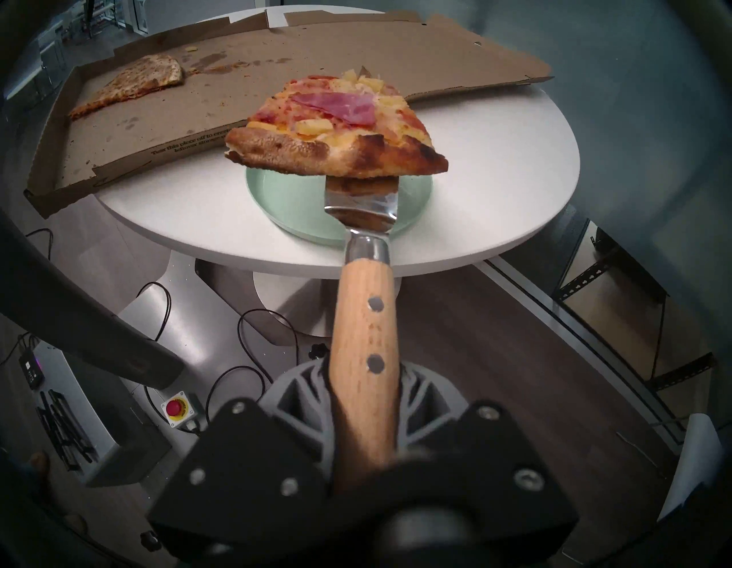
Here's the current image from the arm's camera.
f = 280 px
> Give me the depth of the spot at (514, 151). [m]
0.373 metres
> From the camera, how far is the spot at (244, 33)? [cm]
49.2 centimetres
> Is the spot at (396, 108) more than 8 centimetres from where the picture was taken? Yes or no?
yes
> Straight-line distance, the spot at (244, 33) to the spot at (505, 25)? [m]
0.685 metres
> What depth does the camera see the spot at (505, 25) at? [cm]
62.4 centimetres
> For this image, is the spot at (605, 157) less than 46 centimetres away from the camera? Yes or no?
no
